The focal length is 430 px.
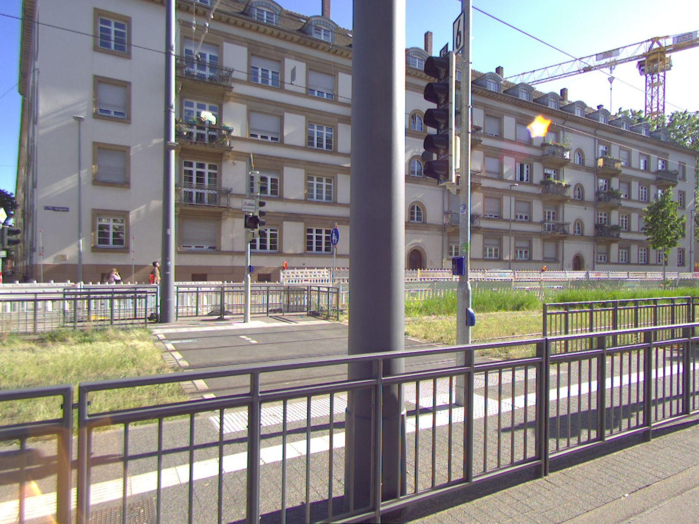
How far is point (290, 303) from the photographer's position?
46.8 feet

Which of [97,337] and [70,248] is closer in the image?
[97,337]

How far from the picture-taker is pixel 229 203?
2410 cm

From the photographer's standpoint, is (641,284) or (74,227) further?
(641,284)

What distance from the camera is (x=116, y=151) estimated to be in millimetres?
21980

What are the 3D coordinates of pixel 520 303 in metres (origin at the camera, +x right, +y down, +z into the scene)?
(6.51, 1.53, 16.30)

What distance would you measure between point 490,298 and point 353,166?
14858mm

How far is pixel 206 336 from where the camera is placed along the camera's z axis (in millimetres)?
9271

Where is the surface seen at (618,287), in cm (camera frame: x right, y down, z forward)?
(1281, 115, 2022)

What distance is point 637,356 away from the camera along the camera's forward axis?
23.1 ft

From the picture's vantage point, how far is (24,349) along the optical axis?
753cm

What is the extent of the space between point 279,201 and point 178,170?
5.75m

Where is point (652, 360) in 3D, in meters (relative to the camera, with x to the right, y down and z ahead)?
(4.94, 1.53, 6.90)

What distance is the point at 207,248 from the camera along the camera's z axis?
23865 millimetres

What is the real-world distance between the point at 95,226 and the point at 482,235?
26.8 meters

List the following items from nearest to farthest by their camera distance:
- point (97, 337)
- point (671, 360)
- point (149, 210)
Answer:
point (671, 360)
point (97, 337)
point (149, 210)

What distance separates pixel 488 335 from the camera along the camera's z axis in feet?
31.1

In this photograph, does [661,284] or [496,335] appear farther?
[661,284]

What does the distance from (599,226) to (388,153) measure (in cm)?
4590

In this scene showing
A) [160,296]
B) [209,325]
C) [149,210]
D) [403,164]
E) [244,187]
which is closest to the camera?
[403,164]

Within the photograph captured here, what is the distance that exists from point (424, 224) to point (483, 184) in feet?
22.0

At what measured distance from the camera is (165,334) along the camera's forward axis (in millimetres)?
9546

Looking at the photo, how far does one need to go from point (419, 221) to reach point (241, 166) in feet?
42.5
